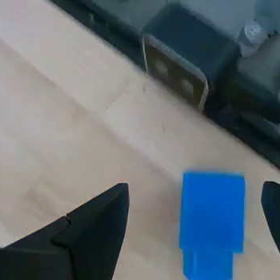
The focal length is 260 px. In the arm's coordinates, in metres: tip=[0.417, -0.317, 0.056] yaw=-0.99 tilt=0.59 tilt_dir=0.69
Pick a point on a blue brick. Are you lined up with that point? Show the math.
Blue brick: at (211, 223)
Spot straight below the gripper: (193, 193)
Offset right in the picture ≈ 0.009 m
Offset up in the picture ≈ -0.014 m
Picture right, in the arm's axes = (cos(yaw), sin(yaw)) = (cos(-0.99), sin(-0.99)) = (0.549, -0.836)
Picture up, in the arm's axes = (-sin(yaw), cos(yaw)) = (0.836, 0.549)
Move = offset right × picture right + offset up × picture up = 0.009 × (0.549, -0.836) + (-0.014) × (0.836, 0.549) = (-0.007, -0.015) m
Goal = tip + move = (0.417, -0.317) + (-0.007, -0.015) = (0.410, -0.332) m
Distance to move = √((-0.007)² + (-0.015)²) = 0.017 m
Lined up (within 0.02 m)? 0.017 < 0.02, so yes
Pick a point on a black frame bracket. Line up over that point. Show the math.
Black frame bracket: at (184, 64)
Spot straight below the gripper: (193, 193)
Offset right in the picture ≈ -0.003 m
Offset up in the picture ≈ 0.062 m
Picture right, in the arm's axes = (cos(yaw), sin(yaw)) = (cos(-0.99), sin(-0.99)) = (0.549, -0.836)
Picture up, in the arm's axes = (-sin(yaw), cos(yaw)) = (0.836, 0.549)
Move = offset right × picture right + offset up × picture up = -0.003 × (0.549, -0.836) + 0.062 × (0.836, 0.549) = (0.050, 0.037) m
Goal = tip + move = (0.417, -0.317) + (0.050, 0.037) = (0.467, -0.280) m
Distance to move = √(0.050² + 0.037²) = 0.062 m
Lined up to begin with (within 0.02 m)? 0.062 ≥ 0.02, so no
